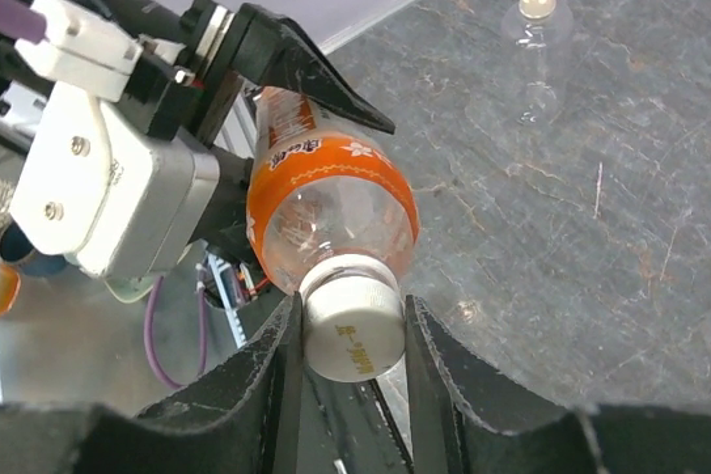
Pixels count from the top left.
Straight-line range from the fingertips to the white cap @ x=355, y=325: 0.016 meters.
